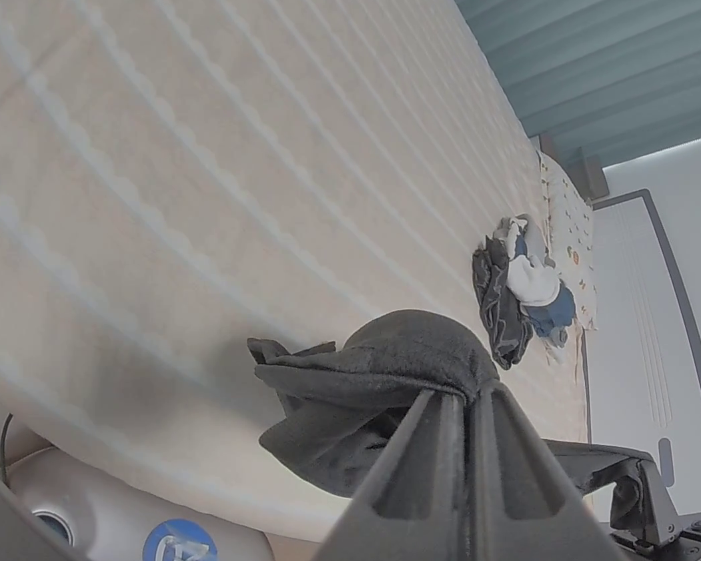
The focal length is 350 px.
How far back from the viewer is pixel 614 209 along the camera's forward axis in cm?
131.1

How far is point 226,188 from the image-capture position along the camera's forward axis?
0.321 meters

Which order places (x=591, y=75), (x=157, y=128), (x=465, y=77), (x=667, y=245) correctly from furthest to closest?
(x=591, y=75)
(x=667, y=245)
(x=465, y=77)
(x=157, y=128)

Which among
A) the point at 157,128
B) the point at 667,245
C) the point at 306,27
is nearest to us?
the point at 157,128

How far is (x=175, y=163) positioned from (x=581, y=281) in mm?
1217

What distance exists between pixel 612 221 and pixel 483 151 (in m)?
1.003

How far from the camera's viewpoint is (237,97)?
1.098 ft

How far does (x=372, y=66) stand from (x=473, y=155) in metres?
0.370

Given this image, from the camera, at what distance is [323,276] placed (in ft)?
1.276

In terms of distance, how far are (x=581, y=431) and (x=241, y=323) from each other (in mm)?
1137

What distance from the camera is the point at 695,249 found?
93.2 centimetres

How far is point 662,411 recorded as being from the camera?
79.6cm

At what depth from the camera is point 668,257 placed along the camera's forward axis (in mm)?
997

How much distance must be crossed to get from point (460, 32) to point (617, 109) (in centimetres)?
104.1

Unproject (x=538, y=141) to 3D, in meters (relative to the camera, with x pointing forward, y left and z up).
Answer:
(1.553, -0.984, 0.737)

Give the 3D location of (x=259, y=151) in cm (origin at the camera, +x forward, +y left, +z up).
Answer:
(34.8, 9.9, 12.7)

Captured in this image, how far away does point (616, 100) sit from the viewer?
47.24 inches

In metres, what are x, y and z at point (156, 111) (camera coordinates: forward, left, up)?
(0.275, 0.178, 0.134)

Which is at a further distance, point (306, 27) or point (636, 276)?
point (636, 276)

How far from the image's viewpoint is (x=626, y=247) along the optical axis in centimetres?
117.1

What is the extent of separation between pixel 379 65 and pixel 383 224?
0.963 feet

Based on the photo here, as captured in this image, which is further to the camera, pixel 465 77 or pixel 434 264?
pixel 465 77

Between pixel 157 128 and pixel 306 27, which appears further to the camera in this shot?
pixel 306 27
